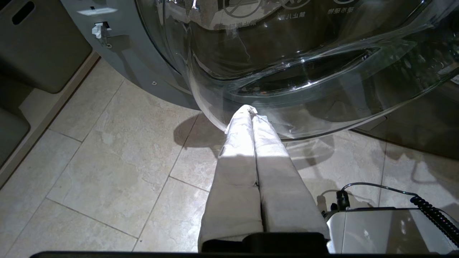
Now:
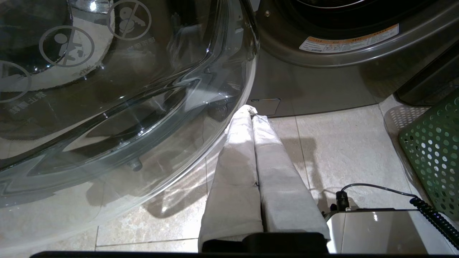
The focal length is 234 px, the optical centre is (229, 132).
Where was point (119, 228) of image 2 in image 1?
[192, 170]
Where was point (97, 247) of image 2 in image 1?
[169, 178]
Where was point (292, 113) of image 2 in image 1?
[386, 137]
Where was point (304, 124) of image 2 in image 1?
[393, 151]
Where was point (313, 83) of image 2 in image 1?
[434, 115]
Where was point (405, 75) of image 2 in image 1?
out of view
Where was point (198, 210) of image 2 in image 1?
hidden
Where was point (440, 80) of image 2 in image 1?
out of view
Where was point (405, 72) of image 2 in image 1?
out of view
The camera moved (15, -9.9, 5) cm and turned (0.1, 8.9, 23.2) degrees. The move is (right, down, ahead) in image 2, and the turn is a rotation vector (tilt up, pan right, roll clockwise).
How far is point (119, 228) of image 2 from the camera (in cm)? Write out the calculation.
In image 1: (192, 170)
Lens distortion: small
Corrected for the turn = (192, 170) rotated by (-0.1, -8.9, -23.2) degrees = (173, 191)
Shift in x = 173 − 119 = 54 px
Pixels from centre = 173 − 229 = -56 px
Depth = (focal length × move right − pixels from centre × move ahead) / shift = (234 × 15 − (-56) × 5) / 54 = (3510 − (-280)) / 54 = 3790 / 54 = 70.2 cm
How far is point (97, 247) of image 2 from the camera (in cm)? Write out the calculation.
In image 1: (169, 178)
Lens distortion: small
Corrected for the turn = (169, 178) rotated by (-0.1, -8.9, -23.2) degrees = (154, 209)
Shift in x = 154 − 97 = 57 px
Pixels from centre = 154 − 229 = -75 px
Depth = (focal length × move right − pixels from centre × move ahead) / shift = (234 × 15 − (-75) × 5) / 57 = (3510 − (-375)) / 57 = 3885 / 57 = 68.2 cm
